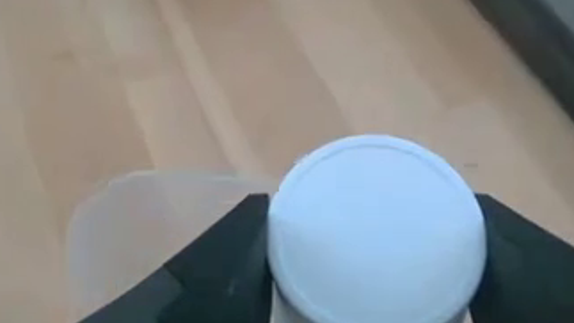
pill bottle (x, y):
x=374, y=249
